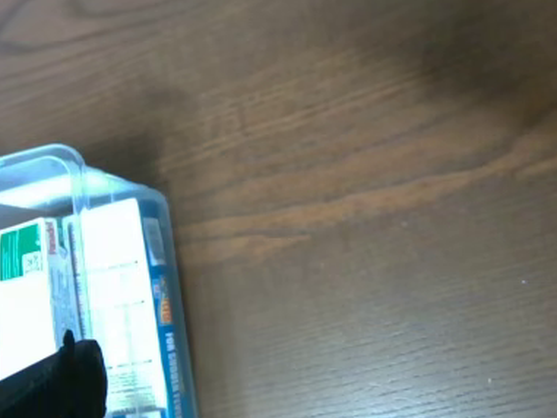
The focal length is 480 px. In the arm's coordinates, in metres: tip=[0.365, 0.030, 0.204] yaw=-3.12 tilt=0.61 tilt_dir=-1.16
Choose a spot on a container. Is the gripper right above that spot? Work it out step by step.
Container: at (35, 183)
Going straight down, the gripper lands at: (425, 307)
Offset right in the picture ~ -0.234 m
Offset up in the picture ~ 0.076 m
Picture right, in the arm's axes = (cos(yaw), sin(yaw)) = (cos(-3.12), sin(-3.12)) = (-1.000, -0.022)
Picture up, in the arm's axes = (-sin(yaw), cos(yaw)) = (0.022, -1.000)
Move = offset right * picture right + offset up * picture up = -0.234 * (-1.000, -0.022) + 0.076 * (0.022, -1.000) = (0.236, -0.071) m
Goal = tip + move = (0.365, 0.030) + (0.236, -0.071) = (0.601, -0.041) m
Length of the move = sqrt(0.236**2 + (-0.071)**2) = 0.246 m
Lined up (within 0.02 m)? 0.246 >= 0.02, so no
